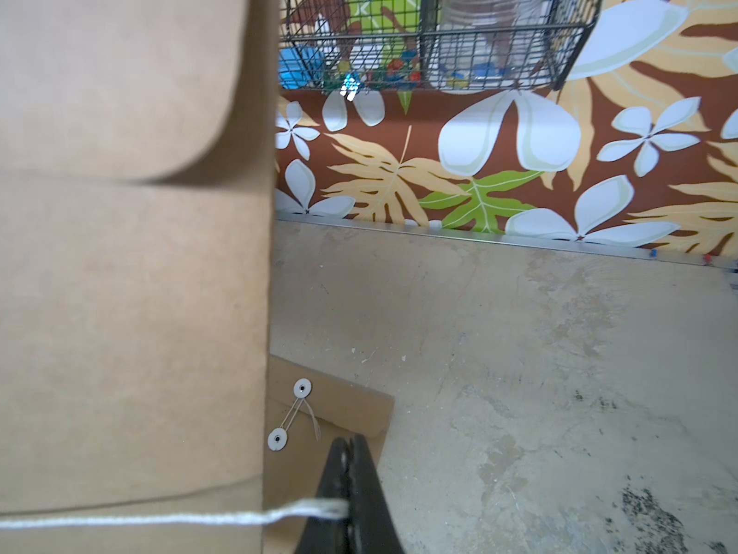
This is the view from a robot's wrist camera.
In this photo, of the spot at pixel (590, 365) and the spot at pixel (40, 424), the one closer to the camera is the spot at pixel (40, 424).
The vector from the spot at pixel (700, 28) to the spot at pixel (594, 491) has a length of 45 cm.
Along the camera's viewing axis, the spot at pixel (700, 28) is 34 cm out.
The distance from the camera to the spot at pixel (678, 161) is 43 cm.
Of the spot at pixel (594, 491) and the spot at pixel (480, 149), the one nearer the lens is the spot at pixel (594, 491).
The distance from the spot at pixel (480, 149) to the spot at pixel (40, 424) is 52 cm.
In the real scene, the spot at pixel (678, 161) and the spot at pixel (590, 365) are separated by 27 cm, point to point.
